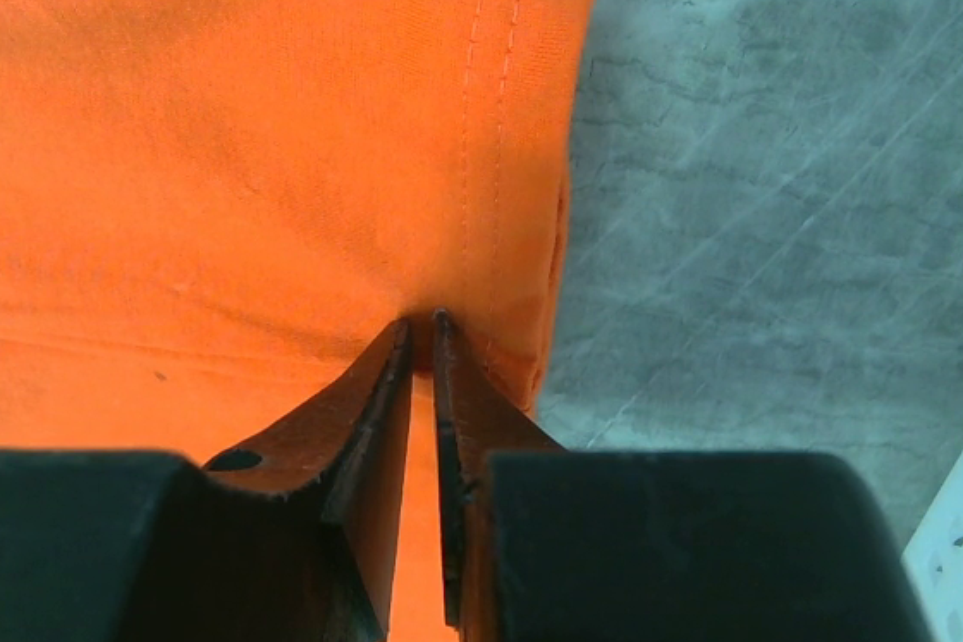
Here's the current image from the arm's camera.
Input: Suppose another picture is butted against this photo's left edge. Is the cloth located at <188, 152> nearer that shared border than the opposite edge? Format: JSON
Output: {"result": "yes"}
Input: Pulling the white basket located at <941, 549> toward the side edge of the photo it's closest to: left or right? Format: JSON
Output: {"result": "right"}
